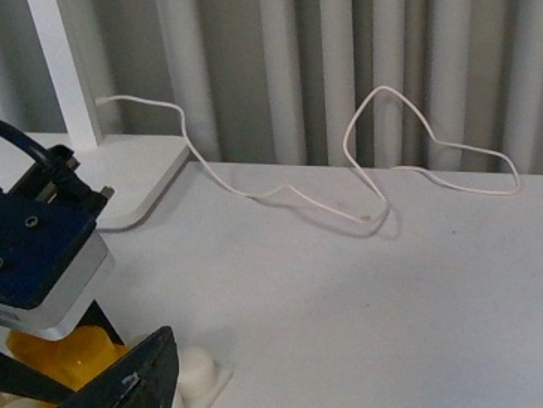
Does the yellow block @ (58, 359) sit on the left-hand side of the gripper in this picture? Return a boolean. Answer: True
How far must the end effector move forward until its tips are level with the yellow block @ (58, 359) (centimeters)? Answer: About 12.7 cm.
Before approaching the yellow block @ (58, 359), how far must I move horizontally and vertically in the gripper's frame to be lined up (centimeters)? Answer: 14.9 cm left, 12.9 cm down.
